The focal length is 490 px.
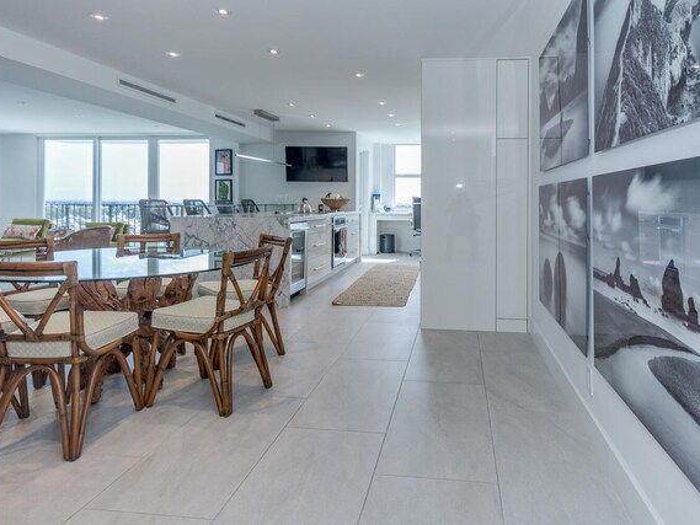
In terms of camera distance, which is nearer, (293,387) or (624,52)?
(624,52)

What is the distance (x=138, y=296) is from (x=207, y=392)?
70cm

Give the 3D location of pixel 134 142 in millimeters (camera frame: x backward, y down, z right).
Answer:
(-10304, -2541, -4533)

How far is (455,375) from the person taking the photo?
3.06m

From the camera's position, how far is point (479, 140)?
4.15 m

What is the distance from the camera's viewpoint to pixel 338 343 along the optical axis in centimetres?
382

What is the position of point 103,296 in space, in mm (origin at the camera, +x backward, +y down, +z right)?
(-2862, 201, -1438)

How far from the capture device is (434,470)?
6.32ft

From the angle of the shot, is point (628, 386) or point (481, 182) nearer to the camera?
point (628, 386)

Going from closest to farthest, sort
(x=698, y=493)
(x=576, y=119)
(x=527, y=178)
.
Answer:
(x=698, y=493)
(x=576, y=119)
(x=527, y=178)

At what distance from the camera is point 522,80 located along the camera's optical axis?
4.05 meters

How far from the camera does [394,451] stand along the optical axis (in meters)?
2.08

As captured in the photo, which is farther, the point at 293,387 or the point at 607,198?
the point at 293,387

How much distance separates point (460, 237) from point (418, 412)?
2067mm

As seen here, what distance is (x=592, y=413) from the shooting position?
7.00 feet

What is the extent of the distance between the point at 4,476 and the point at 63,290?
746mm

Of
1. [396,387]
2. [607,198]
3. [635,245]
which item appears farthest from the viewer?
[396,387]

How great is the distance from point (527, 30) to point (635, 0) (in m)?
2.44

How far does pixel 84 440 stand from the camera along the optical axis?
2.21m

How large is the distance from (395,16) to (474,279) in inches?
87.5

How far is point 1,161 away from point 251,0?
9.68m

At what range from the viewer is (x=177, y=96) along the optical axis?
21.5ft

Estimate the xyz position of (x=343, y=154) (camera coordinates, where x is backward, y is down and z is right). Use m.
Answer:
(-9.53, -2.13, -0.12)
